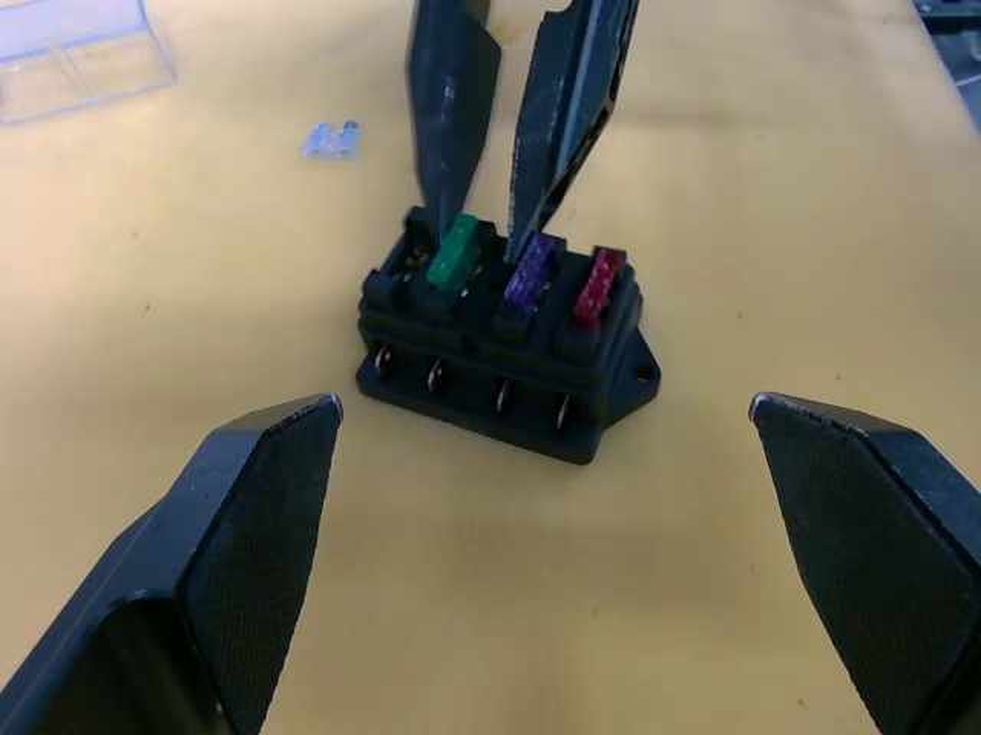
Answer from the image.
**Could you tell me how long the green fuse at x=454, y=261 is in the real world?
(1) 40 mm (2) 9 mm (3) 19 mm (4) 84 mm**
3

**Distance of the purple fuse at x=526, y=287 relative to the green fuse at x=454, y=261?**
18 mm

